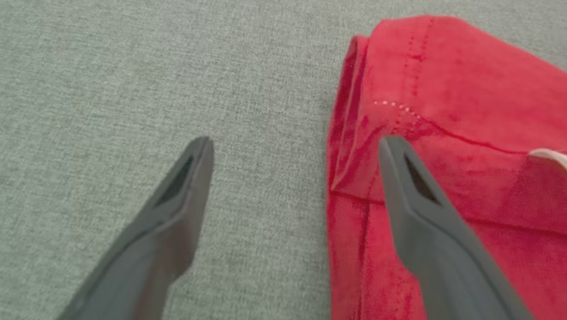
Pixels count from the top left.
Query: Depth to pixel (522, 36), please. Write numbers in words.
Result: twenty-one centimetres
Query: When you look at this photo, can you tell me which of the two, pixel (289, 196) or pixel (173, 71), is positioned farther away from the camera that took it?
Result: pixel (173, 71)
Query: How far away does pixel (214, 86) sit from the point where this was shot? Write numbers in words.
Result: sixteen centimetres
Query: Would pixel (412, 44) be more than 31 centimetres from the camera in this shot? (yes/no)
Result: no
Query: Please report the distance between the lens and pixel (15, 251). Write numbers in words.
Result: thirteen centimetres
